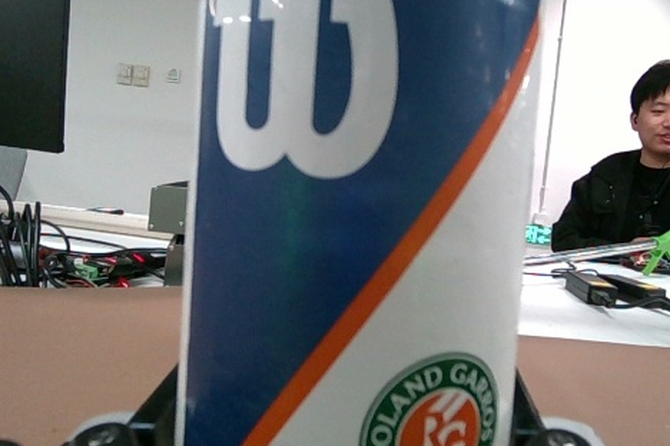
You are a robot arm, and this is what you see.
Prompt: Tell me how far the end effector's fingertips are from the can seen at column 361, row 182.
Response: 9.8cm

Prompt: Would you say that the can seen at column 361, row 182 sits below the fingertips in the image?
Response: no

